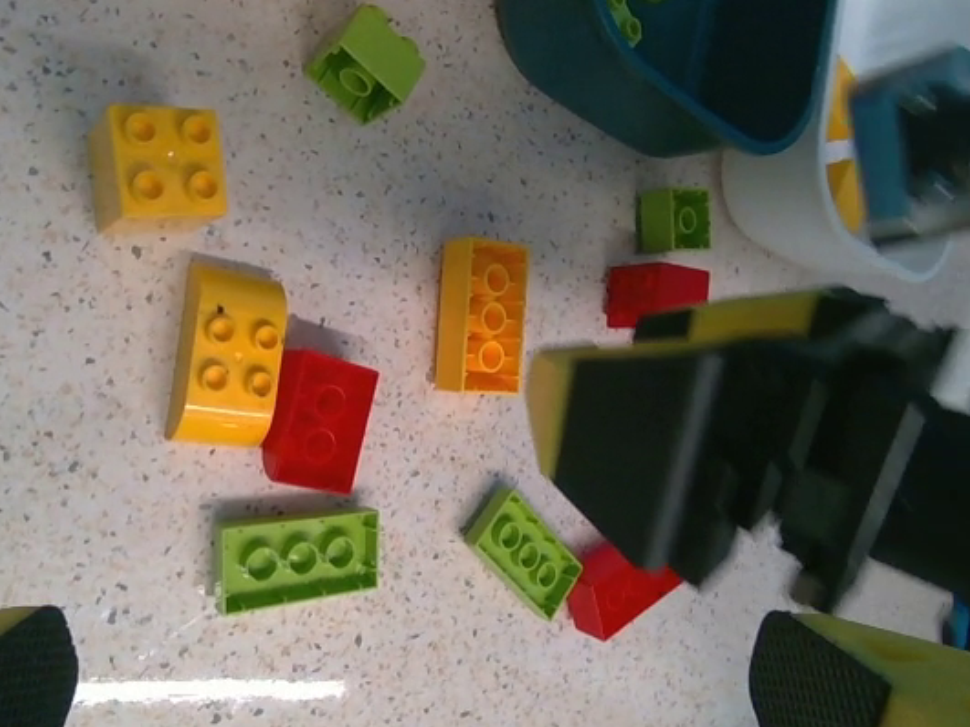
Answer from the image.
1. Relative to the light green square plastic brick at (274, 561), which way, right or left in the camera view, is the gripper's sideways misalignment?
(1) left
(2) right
(2)
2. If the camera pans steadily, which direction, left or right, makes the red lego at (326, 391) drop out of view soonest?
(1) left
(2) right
(2)
